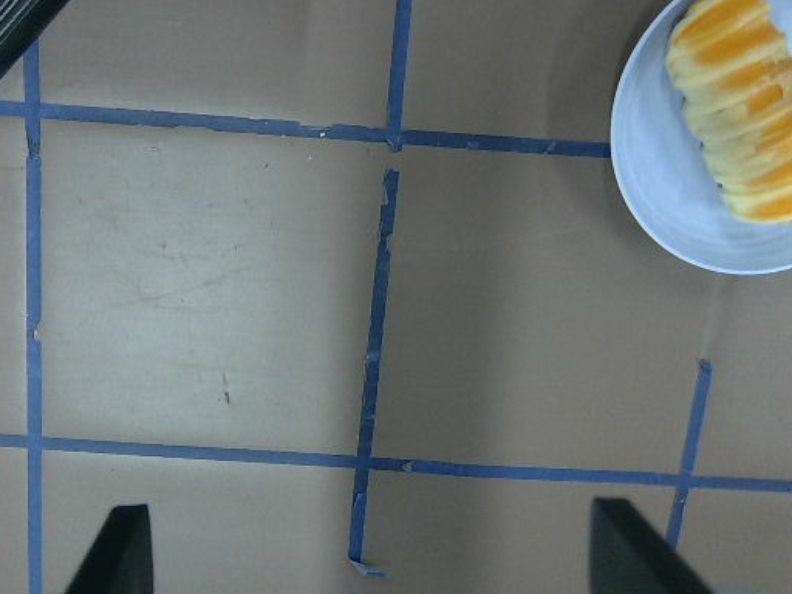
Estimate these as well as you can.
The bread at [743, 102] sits 398 mm from the gripper's fingertips.
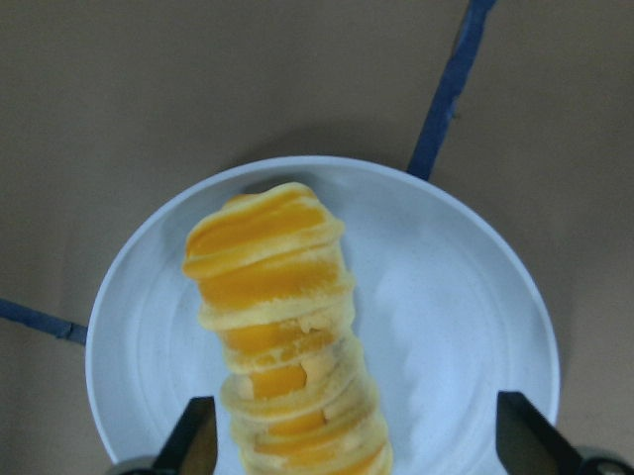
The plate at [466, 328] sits 72 mm from the gripper's fingertips.
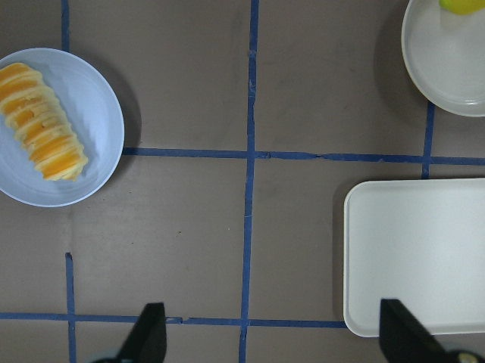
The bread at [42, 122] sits 389 mm from the gripper's fingertips.
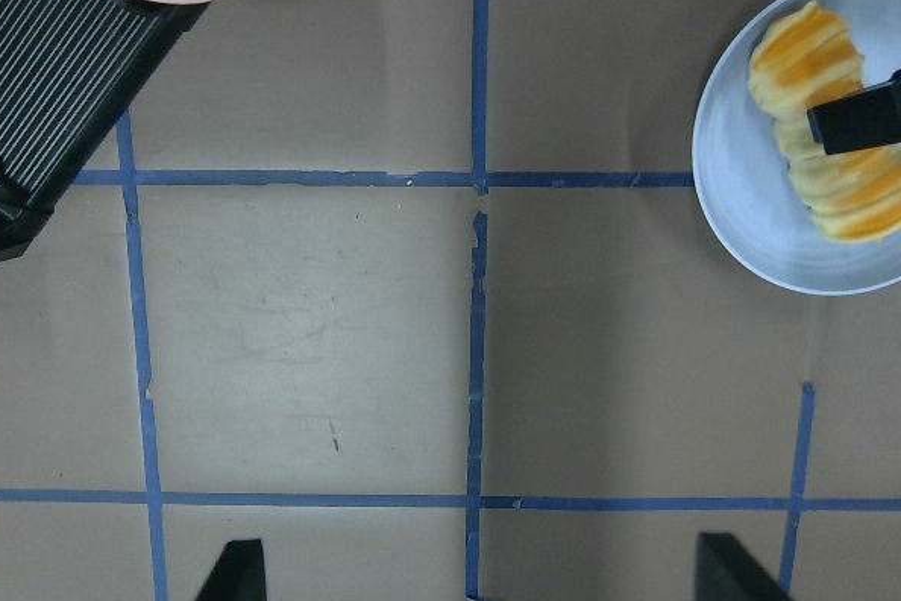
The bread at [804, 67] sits 388 mm from the gripper's fingertips.
